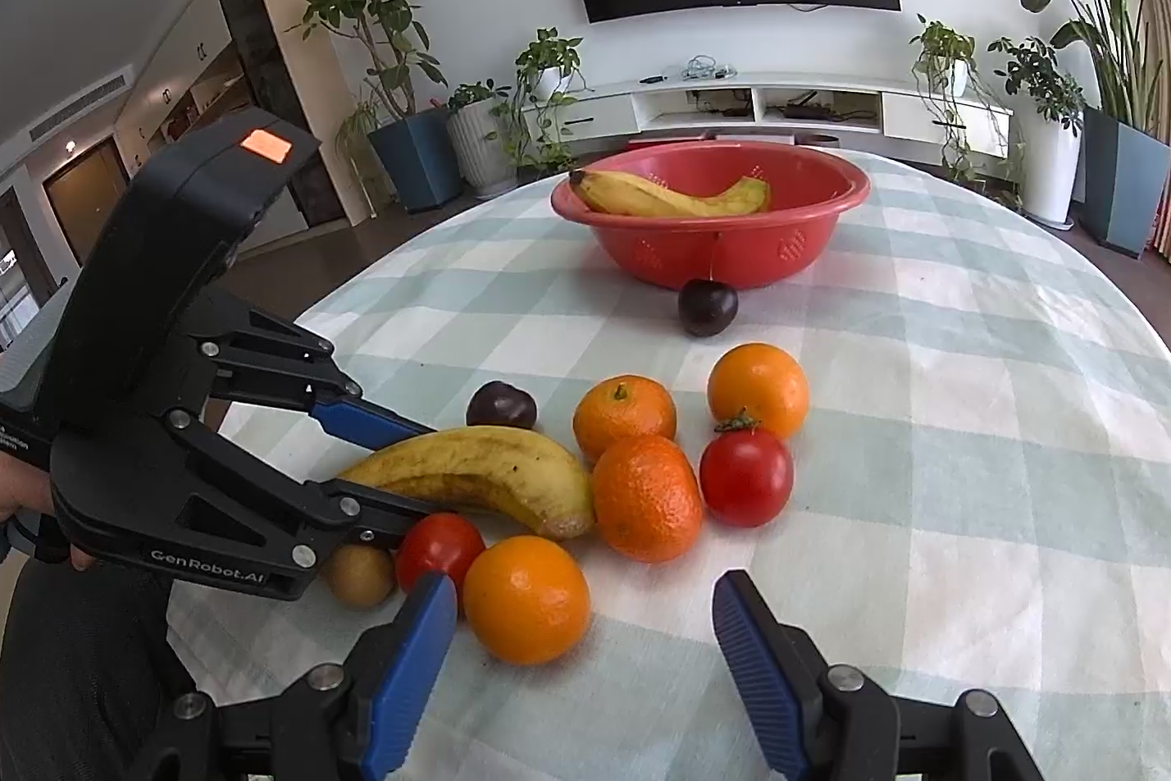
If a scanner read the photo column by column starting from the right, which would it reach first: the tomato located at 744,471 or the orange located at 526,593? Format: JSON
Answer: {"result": "the tomato"}
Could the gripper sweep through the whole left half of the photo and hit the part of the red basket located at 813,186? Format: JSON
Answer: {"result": "no"}
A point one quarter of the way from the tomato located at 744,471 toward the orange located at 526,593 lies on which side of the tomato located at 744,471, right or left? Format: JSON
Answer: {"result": "left"}
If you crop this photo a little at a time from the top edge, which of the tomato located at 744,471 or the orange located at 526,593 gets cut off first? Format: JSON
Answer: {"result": "the tomato"}
